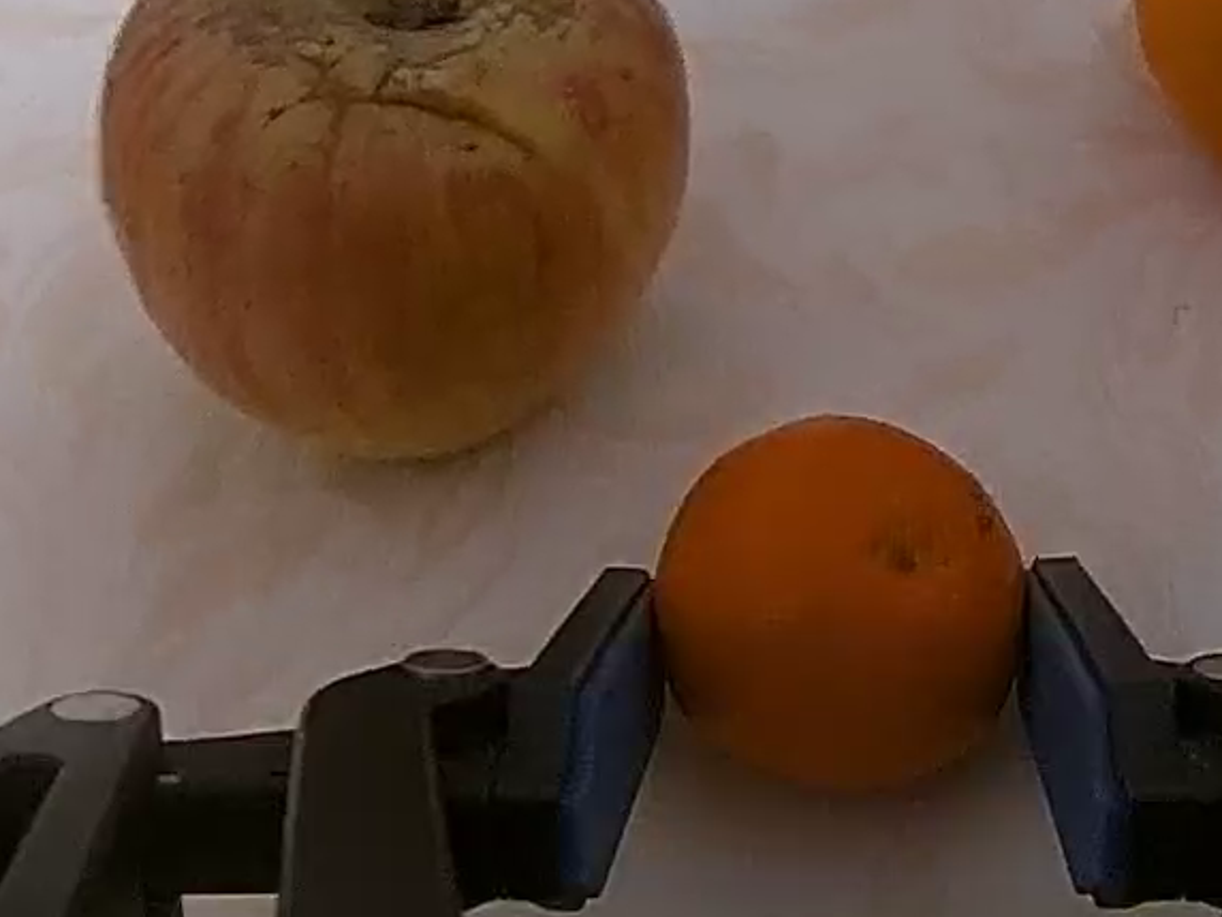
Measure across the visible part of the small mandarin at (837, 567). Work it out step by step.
True span ≈ 3.6 cm
Edges: (837, 415), (837, 798)
Span in pixels = 798 − 415 = 383 px
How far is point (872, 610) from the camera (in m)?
0.14
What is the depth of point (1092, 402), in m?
0.19
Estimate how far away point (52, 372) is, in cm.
21.0
